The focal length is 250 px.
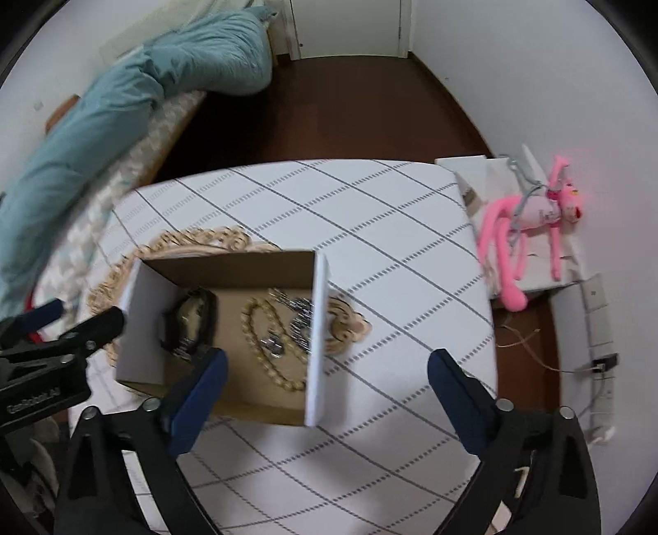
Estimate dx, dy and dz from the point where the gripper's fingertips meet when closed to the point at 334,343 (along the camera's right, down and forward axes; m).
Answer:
(0.006, 0.020, 0.093)

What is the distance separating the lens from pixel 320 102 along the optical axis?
1102mm

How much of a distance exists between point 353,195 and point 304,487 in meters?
0.310

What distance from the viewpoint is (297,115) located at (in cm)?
106.5

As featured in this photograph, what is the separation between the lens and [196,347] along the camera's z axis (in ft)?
0.701

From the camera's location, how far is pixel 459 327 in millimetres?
216

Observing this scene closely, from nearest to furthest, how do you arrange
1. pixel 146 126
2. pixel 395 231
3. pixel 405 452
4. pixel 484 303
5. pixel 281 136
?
pixel 405 452, pixel 484 303, pixel 395 231, pixel 146 126, pixel 281 136

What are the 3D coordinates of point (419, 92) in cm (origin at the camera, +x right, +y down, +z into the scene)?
(54.0, -109.8, 112.2)

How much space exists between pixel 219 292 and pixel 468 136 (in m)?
1.264

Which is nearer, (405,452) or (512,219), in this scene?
(405,452)

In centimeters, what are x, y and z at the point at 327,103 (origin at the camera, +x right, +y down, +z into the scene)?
(0.1, -92.1, 109.5)

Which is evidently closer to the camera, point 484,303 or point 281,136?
point 484,303

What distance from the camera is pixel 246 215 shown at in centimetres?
28.4

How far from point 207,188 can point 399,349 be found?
315 mm

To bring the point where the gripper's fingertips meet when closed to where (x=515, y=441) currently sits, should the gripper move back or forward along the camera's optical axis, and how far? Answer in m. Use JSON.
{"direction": "back", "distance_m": 0.082}

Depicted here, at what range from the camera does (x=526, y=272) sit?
1.554ft

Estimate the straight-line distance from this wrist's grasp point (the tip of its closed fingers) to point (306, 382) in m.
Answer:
0.092

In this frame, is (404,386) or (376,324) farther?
(376,324)

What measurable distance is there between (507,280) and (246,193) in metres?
0.508

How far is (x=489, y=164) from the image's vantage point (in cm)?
56.7

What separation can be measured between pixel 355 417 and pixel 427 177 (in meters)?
0.284

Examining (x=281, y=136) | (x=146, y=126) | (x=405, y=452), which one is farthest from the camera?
(x=281, y=136)

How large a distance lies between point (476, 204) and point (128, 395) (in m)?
0.583

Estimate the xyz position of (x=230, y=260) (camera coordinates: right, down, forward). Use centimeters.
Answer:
(-7.8, -1.5, 19.3)

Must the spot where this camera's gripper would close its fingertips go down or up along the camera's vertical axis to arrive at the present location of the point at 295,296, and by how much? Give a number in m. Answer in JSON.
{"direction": "up", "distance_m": 0.021}

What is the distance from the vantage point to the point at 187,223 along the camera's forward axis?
11.42 inches

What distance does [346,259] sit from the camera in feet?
0.828
